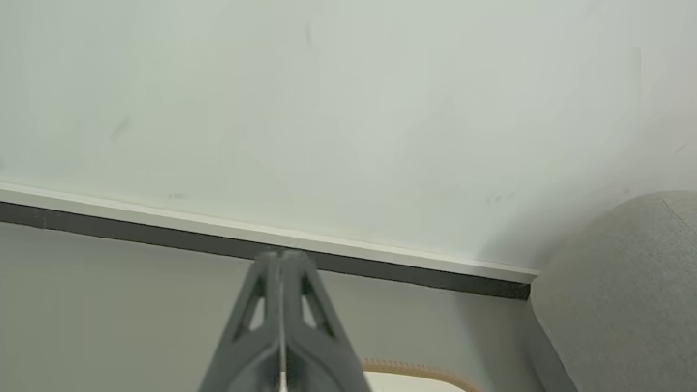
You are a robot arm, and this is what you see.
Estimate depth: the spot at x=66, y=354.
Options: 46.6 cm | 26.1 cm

46.6 cm

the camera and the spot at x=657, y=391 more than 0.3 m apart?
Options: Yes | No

Yes

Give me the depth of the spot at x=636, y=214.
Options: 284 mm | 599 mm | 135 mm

599 mm

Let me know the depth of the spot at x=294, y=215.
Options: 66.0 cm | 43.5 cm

66.0 cm

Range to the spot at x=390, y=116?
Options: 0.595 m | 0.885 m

0.595 m

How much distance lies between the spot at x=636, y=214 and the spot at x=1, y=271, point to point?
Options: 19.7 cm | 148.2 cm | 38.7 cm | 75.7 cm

75.7 cm

